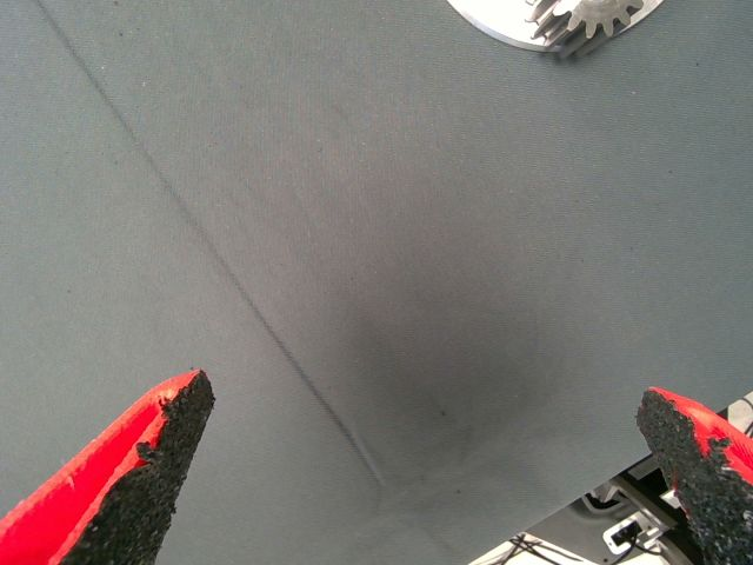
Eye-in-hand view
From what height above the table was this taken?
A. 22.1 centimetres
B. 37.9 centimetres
A.
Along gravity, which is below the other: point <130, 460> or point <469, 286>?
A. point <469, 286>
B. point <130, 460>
A.
